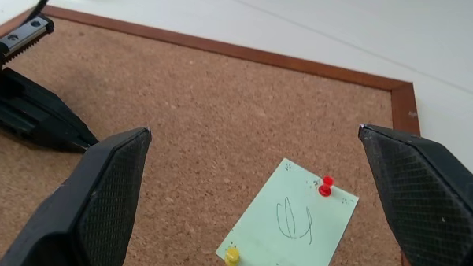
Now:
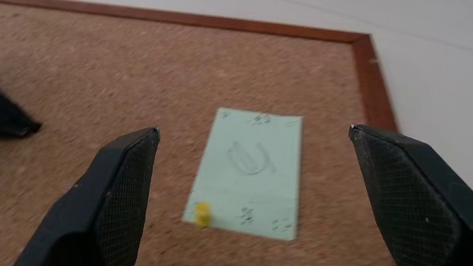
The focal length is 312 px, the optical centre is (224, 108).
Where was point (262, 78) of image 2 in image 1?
[299, 121]
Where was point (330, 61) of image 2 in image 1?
[368, 110]
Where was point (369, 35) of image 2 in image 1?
[411, 84]
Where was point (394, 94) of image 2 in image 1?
hidden
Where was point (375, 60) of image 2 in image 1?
[415, 114]
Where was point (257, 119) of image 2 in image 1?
[290, 165]
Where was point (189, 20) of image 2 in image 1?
[235, 52]
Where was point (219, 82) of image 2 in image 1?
[258, 122]
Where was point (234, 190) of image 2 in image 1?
[263, 234]
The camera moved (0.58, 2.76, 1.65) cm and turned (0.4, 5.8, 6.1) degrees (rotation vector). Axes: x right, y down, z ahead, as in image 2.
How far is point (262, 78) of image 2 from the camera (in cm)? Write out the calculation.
In image 1: (299, 121)
Lens distortion: small
Without the rotation = (299, 121) rotated by (-0.4, -5.8, -6.1) degrees = (267, 117)
Disparity in y = 117 - 78 = 39 px
Pixels from centre = 117 - 108 = 9 px
Depth = (focal length * move down - pixels from centre * move ahead) / disparity = (312 * 2.76 - 9 * 1.65) / 39 = (861.12 - 14.85) / 39 = 846.27 / 39 = 21.7 cm
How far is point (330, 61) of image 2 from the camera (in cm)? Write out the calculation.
In image 1: (368, 110)
Lens distortion: small
Without the rotation = (368, 110) rotated by (-0.4, -5.8, -6.1) degrees = (331, 99)
Disparity in y = 99 - 61 = 38 px
Pixels from centre = 99 - 108 = -9 px
Depth = (focal length * move down - pixels from centre * move ahead) / disparity = (312 * 2.76 - (-9) * 1.65) / 38 = (861.12 - (-14.85)) / 38 = 875.97 / 38 = 23.1 cm
